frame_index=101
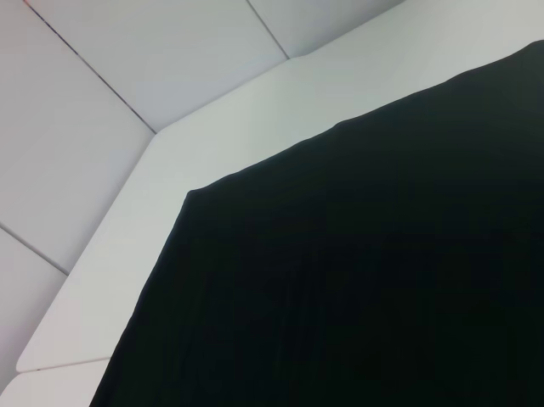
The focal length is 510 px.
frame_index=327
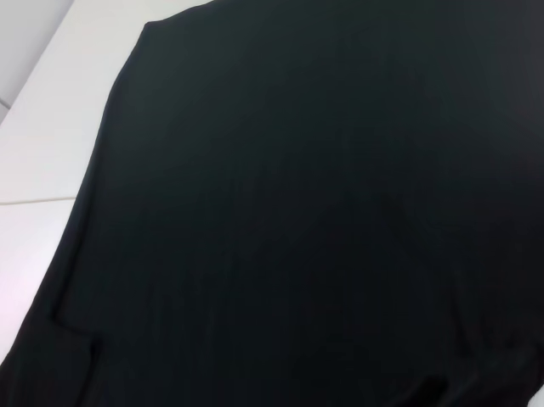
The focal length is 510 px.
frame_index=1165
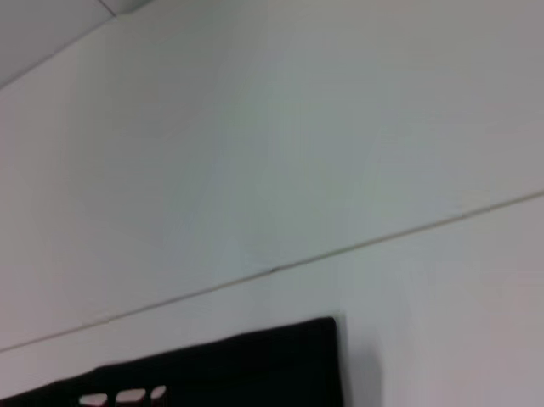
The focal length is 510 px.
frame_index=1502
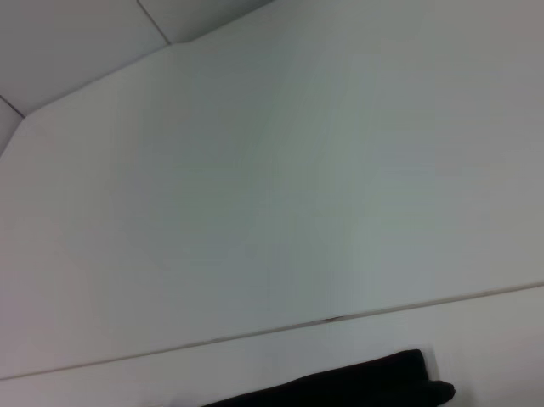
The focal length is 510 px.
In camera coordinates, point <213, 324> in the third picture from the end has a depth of 40 centimeters.
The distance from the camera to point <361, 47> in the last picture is 62 centimeters.
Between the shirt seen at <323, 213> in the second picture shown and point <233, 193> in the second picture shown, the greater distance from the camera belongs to point <233, 193> in the second picture shown.
